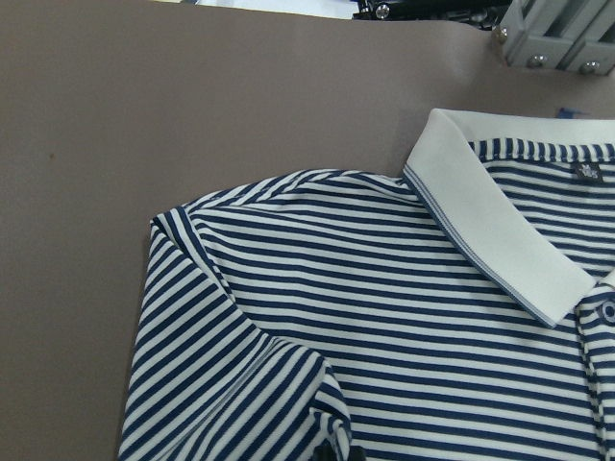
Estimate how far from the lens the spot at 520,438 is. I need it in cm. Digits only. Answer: 19.2
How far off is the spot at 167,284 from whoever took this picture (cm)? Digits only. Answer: 20.5
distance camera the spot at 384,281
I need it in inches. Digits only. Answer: 8.6
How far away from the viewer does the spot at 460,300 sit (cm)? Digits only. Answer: 21.6
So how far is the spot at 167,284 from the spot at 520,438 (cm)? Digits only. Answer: 17.0
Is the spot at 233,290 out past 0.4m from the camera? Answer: No
